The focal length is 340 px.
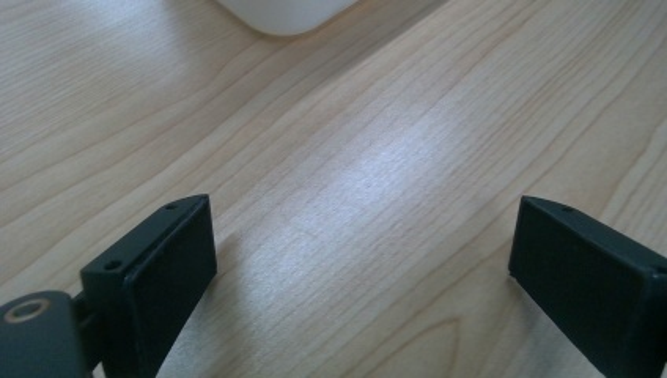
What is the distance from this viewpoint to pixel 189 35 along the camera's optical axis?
0.501 feet

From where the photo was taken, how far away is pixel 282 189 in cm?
11.8

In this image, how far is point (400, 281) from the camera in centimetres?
10.3

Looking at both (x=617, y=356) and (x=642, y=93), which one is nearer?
(x=617, y=356)

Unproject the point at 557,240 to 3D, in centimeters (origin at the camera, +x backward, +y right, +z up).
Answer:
(-7.4, 4.9, -1.1)

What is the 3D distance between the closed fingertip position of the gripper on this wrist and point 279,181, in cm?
3.1

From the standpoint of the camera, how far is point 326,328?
0.320 feet

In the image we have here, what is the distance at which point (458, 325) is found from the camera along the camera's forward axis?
0.097 meters

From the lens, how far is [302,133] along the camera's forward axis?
128 mm

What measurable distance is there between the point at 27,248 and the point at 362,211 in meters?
0.109

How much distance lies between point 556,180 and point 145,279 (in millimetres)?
126

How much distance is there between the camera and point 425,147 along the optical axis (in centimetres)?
12.5

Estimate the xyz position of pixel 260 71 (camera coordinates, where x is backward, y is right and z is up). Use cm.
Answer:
(-14.2, -3.1, 4.9)

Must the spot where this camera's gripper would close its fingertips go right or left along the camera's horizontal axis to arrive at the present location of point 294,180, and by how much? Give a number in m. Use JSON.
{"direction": "left", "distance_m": 0.023}

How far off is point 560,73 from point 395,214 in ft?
0.318

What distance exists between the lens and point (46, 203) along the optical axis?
0.116m

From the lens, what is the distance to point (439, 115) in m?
0.131

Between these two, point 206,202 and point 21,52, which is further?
point 21,52

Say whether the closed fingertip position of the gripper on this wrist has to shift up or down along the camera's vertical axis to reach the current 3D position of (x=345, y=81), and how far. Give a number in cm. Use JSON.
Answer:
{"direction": "up", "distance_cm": 5.2}

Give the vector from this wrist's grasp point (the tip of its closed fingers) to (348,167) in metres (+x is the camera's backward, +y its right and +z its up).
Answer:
(-0.008, -0.004, 0.015)

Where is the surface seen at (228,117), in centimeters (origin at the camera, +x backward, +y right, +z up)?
(-13.2, -4.1, 2.8)

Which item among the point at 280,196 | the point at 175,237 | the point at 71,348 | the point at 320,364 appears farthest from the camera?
the point at 280,196

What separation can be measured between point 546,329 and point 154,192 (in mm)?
130

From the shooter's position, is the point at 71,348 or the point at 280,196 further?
the point at 280,196

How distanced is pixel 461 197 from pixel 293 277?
62mm

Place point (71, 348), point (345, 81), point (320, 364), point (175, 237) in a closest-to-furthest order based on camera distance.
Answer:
1. point (71, 348)
2. point (175, 237)
3. point (320, 364)
4. point (345, 81)

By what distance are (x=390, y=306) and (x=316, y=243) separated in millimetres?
29
